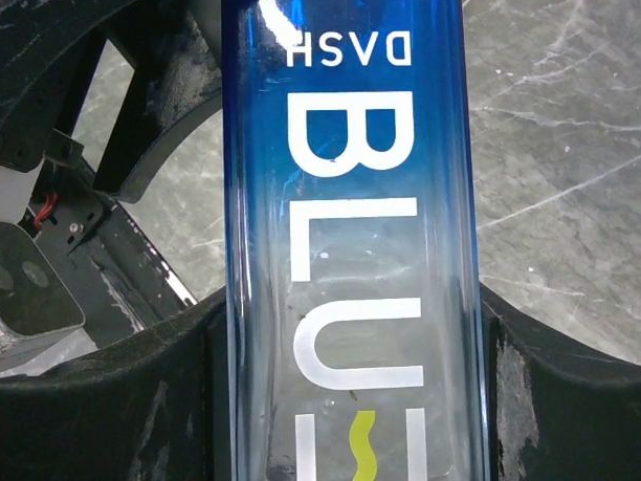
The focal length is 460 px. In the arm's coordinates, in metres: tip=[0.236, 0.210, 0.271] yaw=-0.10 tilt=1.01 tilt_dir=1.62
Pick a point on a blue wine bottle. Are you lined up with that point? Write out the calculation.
Blue wine bottle: at (356, 376)
Where the gripper would land if it went straight down: (361, 284)
Error right in the picture ≈ 0.012 m
Error up in the picture ≈ -0.020 m
Picture right, in the arm's axes = (cos(yaw), sin(yaw)) = (cos(-0.10), sin(-0.10)) = (0.995, -0.100)
Picture up, in the arm's axes = (-sin(yaw), cos(yaw)) = (0.100, 0.995)
Move = error right × picture right + error up × picture up = 0.012 × (0.995, -0.100) + (-0.020) × (0.100, 0.995) = (0.010, -0.021) m
Goal = tip + move = (0.236, 0.210) + (0.010, -0.021) = (0.246, 0.189) m
Distance to move = √(0.010² + (-0.021)²) = 0.023 m
Lined up (within 0.02 m)? 0.023 ≥ 0.02, so no
